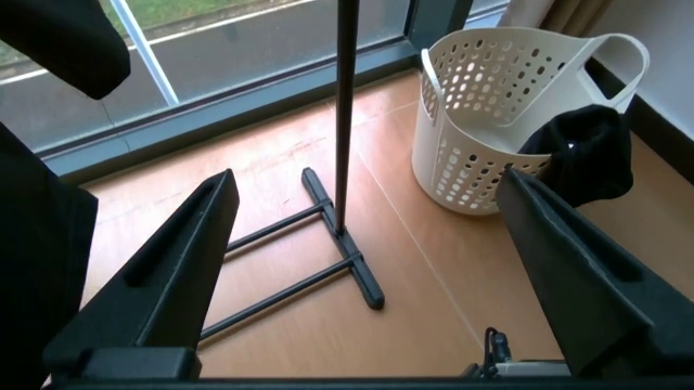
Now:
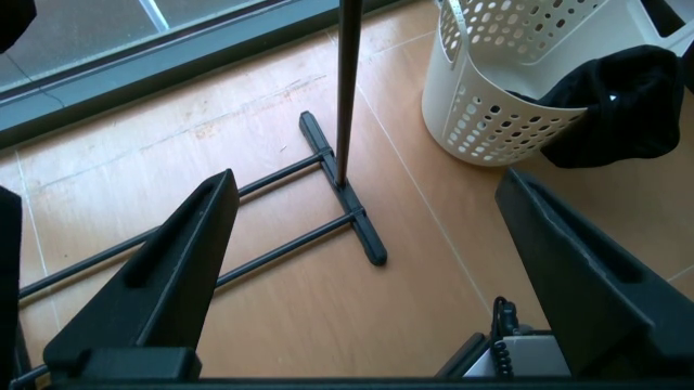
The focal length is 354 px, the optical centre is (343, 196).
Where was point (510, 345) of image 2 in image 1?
[502, 370]
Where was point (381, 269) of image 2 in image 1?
[378, 312]
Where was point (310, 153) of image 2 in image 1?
[311, 204]
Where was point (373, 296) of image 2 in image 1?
[372, 338]
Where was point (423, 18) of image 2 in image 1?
[410, 90]
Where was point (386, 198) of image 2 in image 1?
[382, 245]
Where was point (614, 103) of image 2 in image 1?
[572, 150]
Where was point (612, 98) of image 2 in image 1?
[570, 145]
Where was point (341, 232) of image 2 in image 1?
[339, 277]
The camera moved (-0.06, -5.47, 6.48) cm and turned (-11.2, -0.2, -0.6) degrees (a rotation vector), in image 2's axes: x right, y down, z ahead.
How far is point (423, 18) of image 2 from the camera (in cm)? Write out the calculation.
Same point in image 1: (410, 90)
Lens distortion: small
Without the rotation = (410, 90) rotated by (11.2, 0.2, 0.6) degrees = (419, 10)
Shift in y = 10 − 18 = -8 px, too small to triangulate
Depth ≈ 100.3 cm
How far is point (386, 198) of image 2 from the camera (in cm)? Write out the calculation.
Same point in image 1: (382, 245)
Lens distortion: small
Without the rotation = (382, 245) rotated by (11.2, 0.2, 0.6) degrees = (383, 176)
Shift in y = 176 − 198 = -22 px
Pixels from centre = 176 − 196 = -20 px
Depth = (focal length × move down − pixels from centre × move ahead) / shift = (354 × (-5.47) − (-20) × 6.48) / (-22) = (-1936.38 − (-129.6)) / (-22) = -1806.78 / (-22) = 82.1 cm
